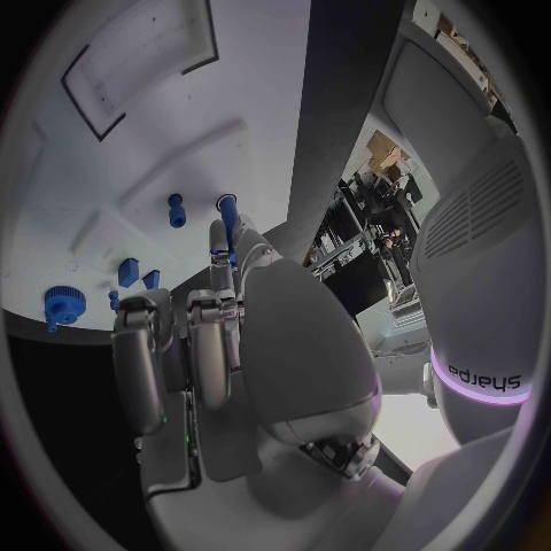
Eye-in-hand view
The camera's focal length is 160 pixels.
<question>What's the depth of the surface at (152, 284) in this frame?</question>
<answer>0.153 m</answer>
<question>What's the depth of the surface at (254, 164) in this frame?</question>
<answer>0.131 m</answer>
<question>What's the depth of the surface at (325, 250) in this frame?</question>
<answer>1.857 m</answer>
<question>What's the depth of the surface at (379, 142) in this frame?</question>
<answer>1.245 m</answer>
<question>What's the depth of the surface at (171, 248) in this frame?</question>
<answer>0.153 m</answer>
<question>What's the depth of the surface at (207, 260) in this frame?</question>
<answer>0.222 m</answer>
